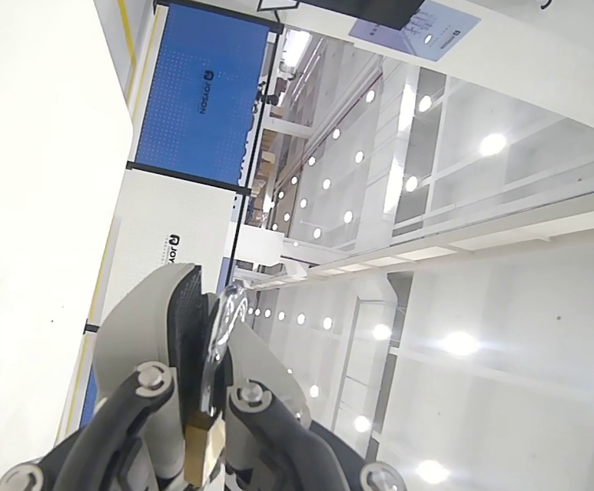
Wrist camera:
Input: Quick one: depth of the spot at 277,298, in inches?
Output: From the viewpoint of this photo, the spot at 277,298 is 422.5 inches away.
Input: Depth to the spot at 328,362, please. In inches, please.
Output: The camera is separated from the spot at 328,362 by 361.3 inches.
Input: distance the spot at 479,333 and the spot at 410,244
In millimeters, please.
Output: Taking depth into account, the spot at 479,333 and the spot at 410,244 are 2055 millimeters apart.
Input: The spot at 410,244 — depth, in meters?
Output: The spot at 410,244 lies at roughly 7.981 meters from the camera.
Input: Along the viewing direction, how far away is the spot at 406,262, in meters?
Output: The camera sees the spot at 406,262 at a depth of 8.685 meters.
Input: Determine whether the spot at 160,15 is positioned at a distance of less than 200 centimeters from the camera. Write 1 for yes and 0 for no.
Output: 0
